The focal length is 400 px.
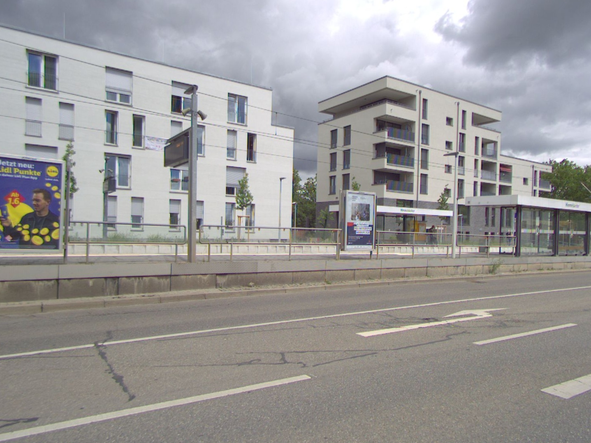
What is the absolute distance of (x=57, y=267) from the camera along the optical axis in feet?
26.7

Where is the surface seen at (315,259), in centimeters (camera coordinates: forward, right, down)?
(1215, 58, 111)

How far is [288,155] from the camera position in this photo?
126 feet

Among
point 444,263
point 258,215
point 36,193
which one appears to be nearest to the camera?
point 36,193

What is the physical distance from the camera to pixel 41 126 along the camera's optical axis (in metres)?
26.6

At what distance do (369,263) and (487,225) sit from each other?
166 ft

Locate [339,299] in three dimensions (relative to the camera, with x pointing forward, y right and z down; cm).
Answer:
(945, 100, 175)

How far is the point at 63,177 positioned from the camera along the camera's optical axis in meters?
8.33

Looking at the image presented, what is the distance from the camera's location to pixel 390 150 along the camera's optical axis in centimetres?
4946

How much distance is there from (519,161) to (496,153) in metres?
6.46

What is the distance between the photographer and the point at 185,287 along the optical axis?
955 cm

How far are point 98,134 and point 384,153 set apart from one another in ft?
97.3

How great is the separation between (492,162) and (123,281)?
59.7 metres

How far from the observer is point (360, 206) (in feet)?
43.7

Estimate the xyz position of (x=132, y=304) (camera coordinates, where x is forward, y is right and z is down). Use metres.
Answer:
(8.24, -3.40, 1.67)

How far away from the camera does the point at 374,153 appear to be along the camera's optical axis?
155 feet

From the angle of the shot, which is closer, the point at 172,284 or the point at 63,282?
the point at 63,282

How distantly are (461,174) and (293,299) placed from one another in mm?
50392

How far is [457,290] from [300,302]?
497cm

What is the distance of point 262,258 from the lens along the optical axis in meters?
11.1

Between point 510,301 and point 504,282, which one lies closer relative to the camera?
point 510,301

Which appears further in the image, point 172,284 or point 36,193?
point 172,284

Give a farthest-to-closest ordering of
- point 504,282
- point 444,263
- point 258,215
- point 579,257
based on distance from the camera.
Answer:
1. point 258,215
2. point 579,257
3. point 444,263
4. point 504,282
